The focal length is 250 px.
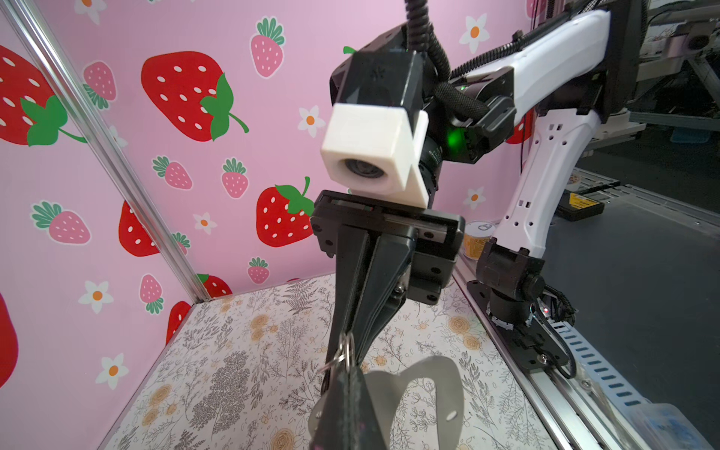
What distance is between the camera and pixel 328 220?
0.543 ft

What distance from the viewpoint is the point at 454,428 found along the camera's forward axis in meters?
0.350

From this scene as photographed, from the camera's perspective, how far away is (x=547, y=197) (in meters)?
0.362

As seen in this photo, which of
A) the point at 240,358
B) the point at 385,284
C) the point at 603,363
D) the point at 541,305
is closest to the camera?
the point at 385,284

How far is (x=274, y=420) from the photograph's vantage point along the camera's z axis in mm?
417

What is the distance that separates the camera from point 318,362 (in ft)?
1.591

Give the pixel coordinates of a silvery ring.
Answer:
(347, 353)

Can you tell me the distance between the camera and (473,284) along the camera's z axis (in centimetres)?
54.6

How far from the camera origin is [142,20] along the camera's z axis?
0.495m

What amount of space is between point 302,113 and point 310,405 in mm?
550

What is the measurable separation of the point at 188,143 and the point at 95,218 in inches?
9.71

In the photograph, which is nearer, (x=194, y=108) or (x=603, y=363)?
(x=603, y=363)

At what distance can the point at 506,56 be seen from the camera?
24.2cm

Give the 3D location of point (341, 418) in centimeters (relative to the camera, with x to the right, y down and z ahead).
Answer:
(-0.2, 4.7, 6.9)

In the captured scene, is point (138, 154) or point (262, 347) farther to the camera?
point (138, 154)

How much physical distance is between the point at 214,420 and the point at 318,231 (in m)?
0.456

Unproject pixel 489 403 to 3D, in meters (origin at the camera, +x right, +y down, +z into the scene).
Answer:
(0.205, 0.227, 0.366)

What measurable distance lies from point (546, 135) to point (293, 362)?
55.8 centimetres
